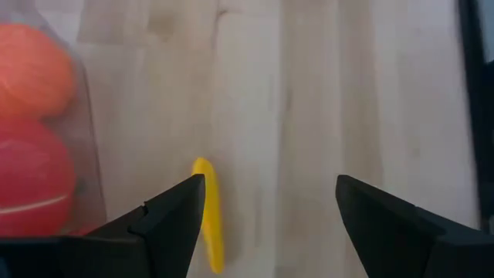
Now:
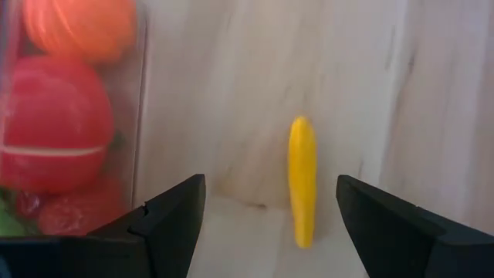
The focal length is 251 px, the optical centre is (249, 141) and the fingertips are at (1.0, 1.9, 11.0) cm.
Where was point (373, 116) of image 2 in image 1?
[263, 152]
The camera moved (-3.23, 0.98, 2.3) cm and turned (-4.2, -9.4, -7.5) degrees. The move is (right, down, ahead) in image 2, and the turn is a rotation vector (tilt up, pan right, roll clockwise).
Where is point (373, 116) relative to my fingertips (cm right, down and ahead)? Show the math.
Same point in image 1: (263, 152)
Lens distortion: small
Without the rotation = (263, 152) rotated by (4.2, 9.4, 7.5) degrees = (305, 138)
Shift in x = 305 - 373 = -68 px
Pixels from centre = 305 - 249 = 56 px
Depth = (focal length · move right - pixels from centre · move ahead) / shift = (251 · (-3.23) - 56 · 2.3) / (-68) = (-810.73 - 128.8) / (-68) = -939.53 / (-68) = 13.8 cm
Right of the camera = (x - centre x) · depth / focal length = (373 - 249) · 13.8 / 251 = 6.8 cm
Down from the camera = (y - centre y) · depth / focal length = (116 - 141) · 13.8 / 251 = -1.4 cm
From the fingertips = (right, down, depth) - fingertips = (6.8, -1.4, 13.8) - (1.0, 1.9, 11.0) = (5.8, -3.3, 2.8) cm
Would closing now pinch that exact spot? no
